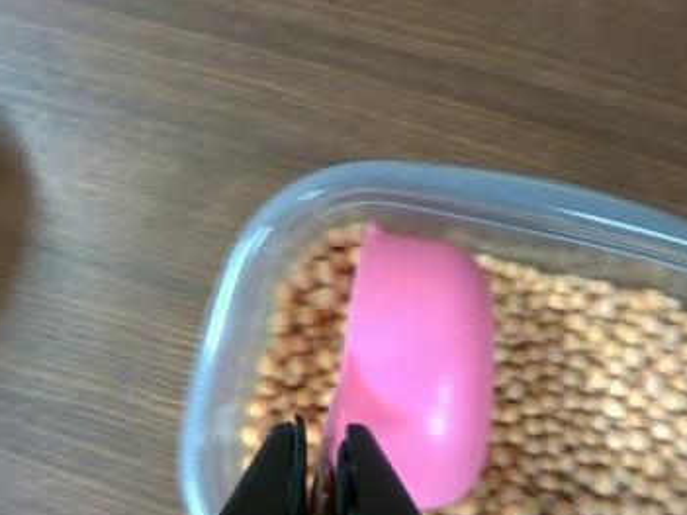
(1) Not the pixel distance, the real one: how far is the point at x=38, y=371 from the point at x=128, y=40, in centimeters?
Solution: 13.2 centimetres
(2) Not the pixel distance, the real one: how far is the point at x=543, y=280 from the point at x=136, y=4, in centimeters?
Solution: 18.9 centimetres
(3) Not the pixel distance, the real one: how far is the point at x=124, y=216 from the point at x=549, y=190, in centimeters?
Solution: 15.5 centimetres
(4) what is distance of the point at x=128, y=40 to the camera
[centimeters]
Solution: Around 24.7 centimetres.
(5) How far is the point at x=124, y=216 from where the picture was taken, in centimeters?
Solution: It's roughly 23.8 centimetres from the lens.
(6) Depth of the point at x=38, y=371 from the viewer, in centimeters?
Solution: About 23.1 centimetres.
